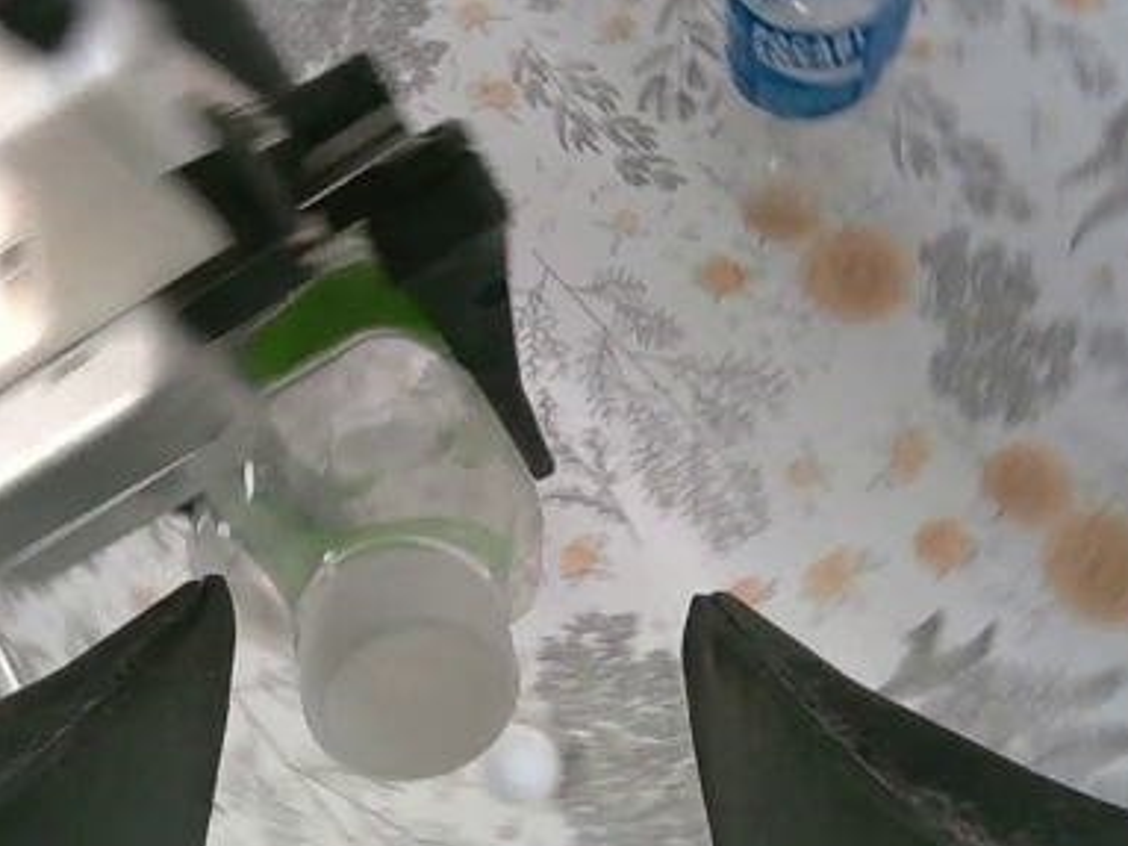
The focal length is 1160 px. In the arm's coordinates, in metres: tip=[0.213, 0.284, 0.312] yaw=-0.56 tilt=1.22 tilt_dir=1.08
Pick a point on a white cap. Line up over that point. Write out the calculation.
White cap: at (402, 632)
Where the gripper would land: (479, 637)
Offset right in the image ≈ -0.010 m
Offset up in the image ≈ -0.001 m
Image right, in the arm's axes = (cos(yaw), sin(yaw)) = (cos(-0.56), sin(-0.56)) = (0.847, -0.531)
Image up, in the arm's axes = (-sin(yaw), cos(yaw)) = (0.531, 0.847)
Move = offset right × image right + offset up × image up = -0.010 × (0.847, -0.531) + (-0.001) × (0.531, 0.847) = (-0.009, 0.004) m
Goal = tip + move = (0.213, 0.284) + (-0.009, 0.004) = (0.204, 0.288) m
Distance to move = √((-0.009)² + 0.004²) = 0.010 m
Lined up to begin with (within 0.02 m)? 0.010 < 0.02, so yes
